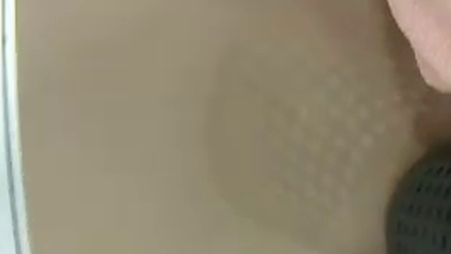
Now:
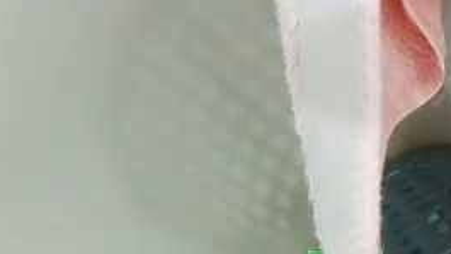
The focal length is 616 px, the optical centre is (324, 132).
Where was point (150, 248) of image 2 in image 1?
[235, 237]
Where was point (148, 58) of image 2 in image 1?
[240, 70]
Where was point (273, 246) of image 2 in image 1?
[336, 235]
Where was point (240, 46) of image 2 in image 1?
[310, 63]
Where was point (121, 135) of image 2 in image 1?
[215, 134]
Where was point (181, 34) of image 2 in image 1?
[265, 52]
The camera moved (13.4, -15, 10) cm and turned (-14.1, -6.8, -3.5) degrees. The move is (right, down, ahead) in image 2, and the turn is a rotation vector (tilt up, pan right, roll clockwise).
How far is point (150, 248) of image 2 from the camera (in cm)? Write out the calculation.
Match in image 1: (235, 237)
Lens distortion: too large to triangulate
Depth ≈ 51.4 cm
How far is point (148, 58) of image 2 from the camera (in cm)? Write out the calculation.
Match in image 1: (240, 70)
Lens distortion: too large to triangulate
Depth ≈ 47.0 cm
